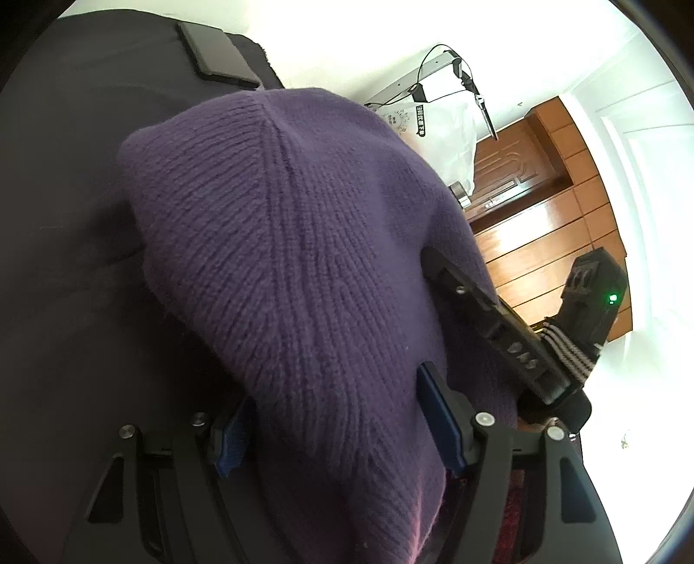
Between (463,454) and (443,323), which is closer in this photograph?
(463,454)

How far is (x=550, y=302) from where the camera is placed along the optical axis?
2.654 m

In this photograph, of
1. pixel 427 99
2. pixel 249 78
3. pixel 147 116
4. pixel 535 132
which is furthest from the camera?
pixel 535 132

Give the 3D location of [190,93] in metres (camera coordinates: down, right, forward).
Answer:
(-0.171, -0.130, 0.149)

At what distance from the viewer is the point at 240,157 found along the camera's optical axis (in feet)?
0.248

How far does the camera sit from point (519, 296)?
2.890 metres

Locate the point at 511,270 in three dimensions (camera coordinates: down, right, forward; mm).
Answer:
(-292, 2109, 2845)

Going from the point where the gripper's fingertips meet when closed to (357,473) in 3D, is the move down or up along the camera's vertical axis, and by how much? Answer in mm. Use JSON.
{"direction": "down", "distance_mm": 29}

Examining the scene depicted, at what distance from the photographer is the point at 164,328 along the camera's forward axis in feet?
0.334

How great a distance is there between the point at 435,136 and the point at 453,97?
18.7 centimetres

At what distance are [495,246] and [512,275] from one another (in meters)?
0.434

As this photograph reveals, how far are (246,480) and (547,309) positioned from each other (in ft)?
12.313

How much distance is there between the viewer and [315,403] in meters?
0.076

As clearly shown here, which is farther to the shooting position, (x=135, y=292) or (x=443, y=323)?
(x=443, y=323)

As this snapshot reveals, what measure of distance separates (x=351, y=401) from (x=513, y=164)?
3763mm

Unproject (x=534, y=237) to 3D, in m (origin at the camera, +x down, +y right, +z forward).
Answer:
(-0.676, 2.299, 2.541)

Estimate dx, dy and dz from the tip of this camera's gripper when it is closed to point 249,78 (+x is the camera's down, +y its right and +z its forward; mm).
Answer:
(-272, -102, 77)

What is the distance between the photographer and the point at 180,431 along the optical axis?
6.3cm

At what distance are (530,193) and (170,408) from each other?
377.7cm

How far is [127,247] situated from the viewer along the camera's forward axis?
9.6 cm

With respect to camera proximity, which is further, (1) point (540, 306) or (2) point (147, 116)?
(1) point (540, 306)

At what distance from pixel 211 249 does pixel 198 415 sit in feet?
0.182

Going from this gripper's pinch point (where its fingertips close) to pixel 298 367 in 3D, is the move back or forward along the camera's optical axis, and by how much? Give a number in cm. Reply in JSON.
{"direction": "back", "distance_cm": 5.6}

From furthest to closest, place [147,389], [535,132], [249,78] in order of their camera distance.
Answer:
1. [535,132]
2. [249,78]
3. [147,389]

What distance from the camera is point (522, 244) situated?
8.735 ft

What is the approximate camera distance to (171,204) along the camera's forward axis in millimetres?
66

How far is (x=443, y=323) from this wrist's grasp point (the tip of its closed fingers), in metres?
0.060
